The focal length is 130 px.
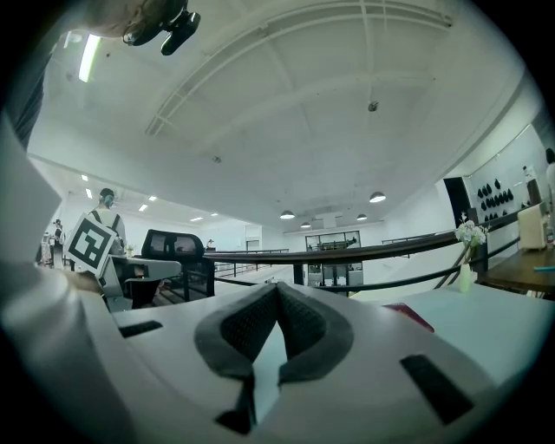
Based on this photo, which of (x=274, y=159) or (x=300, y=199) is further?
(x=300, y=199)

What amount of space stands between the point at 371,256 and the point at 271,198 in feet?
14.70

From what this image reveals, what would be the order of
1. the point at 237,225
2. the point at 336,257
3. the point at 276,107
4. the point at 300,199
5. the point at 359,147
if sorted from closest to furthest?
the point at 336,257 → the point at 276,107 → the point at 359,147 → the point at 300,199 → the point at 237,225

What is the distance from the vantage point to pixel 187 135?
2.18 metres

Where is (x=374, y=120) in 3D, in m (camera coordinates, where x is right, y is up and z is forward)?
(2.030, 2.074, 2.003)

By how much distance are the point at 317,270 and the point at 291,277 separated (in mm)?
1492

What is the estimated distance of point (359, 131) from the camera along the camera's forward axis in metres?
2.31

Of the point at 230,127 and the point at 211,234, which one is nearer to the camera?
the point at 230,127

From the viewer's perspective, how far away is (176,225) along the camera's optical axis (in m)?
5.53

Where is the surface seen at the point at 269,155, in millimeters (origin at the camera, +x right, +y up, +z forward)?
(-221, 1581, 3072)

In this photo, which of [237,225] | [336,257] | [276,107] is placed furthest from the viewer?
[237,225]

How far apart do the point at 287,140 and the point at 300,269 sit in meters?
2.82

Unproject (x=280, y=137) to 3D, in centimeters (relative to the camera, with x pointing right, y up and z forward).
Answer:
(5.3, 179.4, 260.6)

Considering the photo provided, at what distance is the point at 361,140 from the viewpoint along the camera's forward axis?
8.243ft

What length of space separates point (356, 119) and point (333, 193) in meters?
2.88

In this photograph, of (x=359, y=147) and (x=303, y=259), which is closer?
(x=303, y=259)

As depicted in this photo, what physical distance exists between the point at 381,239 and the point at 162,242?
7232 millimetres

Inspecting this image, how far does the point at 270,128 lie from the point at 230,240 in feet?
17.54

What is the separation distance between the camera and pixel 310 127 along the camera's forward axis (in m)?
2.36

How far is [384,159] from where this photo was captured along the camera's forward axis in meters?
2.91

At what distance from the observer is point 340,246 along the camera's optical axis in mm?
6083

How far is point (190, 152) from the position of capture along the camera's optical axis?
255.1 cm

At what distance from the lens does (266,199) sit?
194.88 inches
